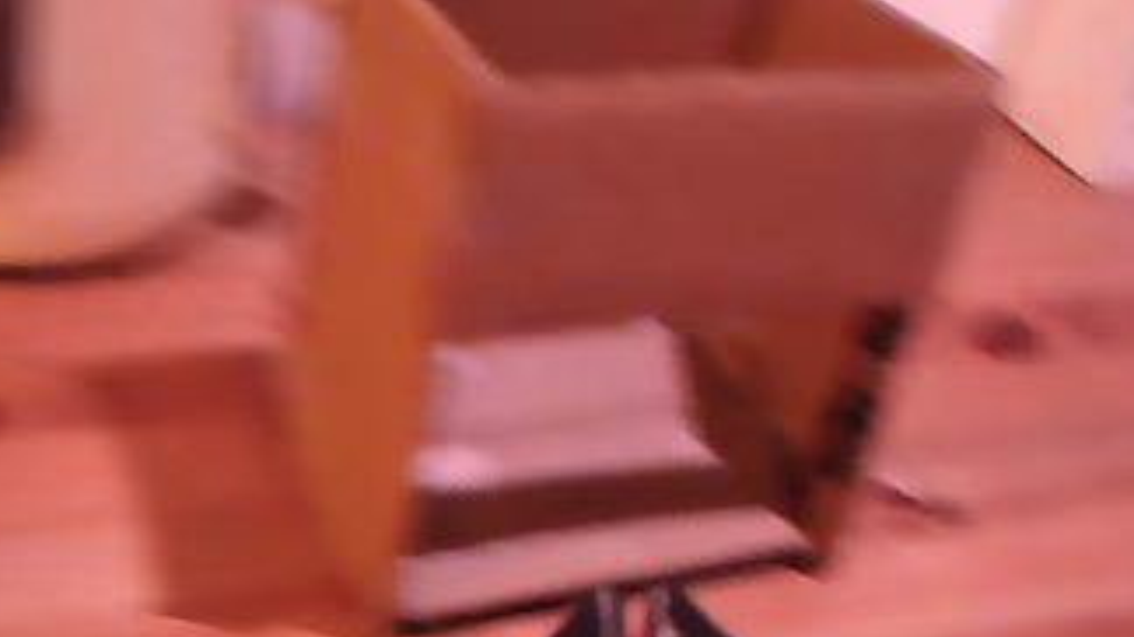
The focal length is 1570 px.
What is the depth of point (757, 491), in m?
0.509
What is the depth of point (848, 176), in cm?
41.8
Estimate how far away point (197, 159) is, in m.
0.581
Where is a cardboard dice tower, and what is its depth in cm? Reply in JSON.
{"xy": [635, 190], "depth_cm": 39.3}
